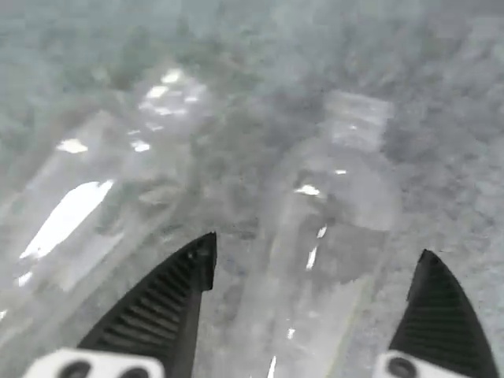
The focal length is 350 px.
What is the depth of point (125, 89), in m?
0.122
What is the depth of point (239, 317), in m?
0.158
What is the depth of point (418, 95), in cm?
13.1
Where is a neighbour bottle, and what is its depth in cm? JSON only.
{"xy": [94, 181], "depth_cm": 13.2}
